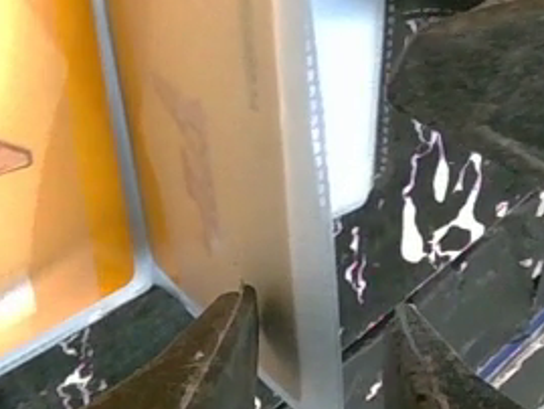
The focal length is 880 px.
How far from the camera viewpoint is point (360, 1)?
19.2 cm

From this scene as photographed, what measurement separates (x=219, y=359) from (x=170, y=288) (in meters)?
0.072

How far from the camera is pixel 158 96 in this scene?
0.151 meters

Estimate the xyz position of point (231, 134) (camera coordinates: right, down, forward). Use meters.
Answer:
(-0.006, -0.011, 0.135)

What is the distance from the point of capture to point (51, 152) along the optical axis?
0.157 metres

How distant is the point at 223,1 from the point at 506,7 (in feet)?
0.131

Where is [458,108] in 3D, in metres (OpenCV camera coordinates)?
(0.024, -0.012, 0.112)

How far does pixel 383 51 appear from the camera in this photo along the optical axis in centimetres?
20.6

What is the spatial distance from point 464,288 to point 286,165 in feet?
0.616

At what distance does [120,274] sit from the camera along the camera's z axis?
0.179 m

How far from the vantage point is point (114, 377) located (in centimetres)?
20.3

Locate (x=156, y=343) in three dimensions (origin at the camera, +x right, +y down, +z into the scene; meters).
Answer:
(-0.027, 0.032, 0.207)

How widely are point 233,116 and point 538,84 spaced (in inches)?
1.81

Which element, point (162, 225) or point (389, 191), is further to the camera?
point (389, 191)

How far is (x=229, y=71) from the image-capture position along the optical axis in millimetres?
129

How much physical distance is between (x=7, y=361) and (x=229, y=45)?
7.9 cm

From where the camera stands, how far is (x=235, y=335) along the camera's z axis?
126mm

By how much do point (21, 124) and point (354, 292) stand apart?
0.428ft

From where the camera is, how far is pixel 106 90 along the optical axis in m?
0.160
